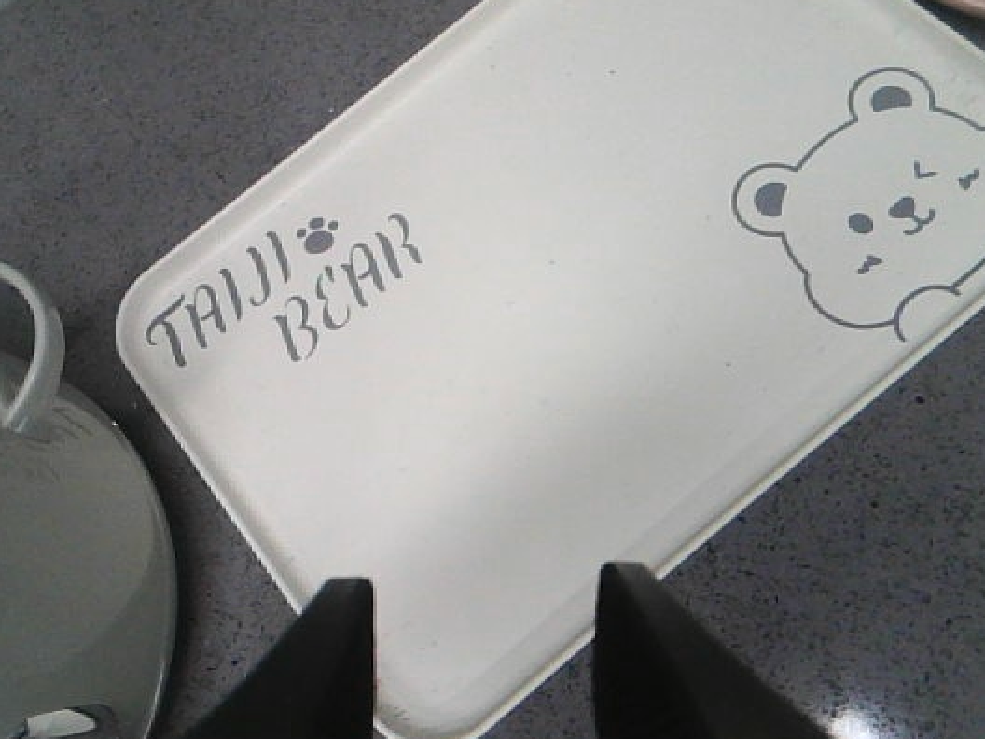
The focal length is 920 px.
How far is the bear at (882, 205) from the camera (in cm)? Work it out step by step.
Actual size ≈ 10.2 cm
Edge pixels: (802, 276), (978, 123)
Size in pixels = √((978 - 802)² + (276 - 123)²) = 233 px
Depth = focal length · actual size / size in pixels = 920 · 10.2 / 233 = 40.3 cm
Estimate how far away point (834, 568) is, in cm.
36.0
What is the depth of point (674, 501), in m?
0.375
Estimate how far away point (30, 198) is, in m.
0.496
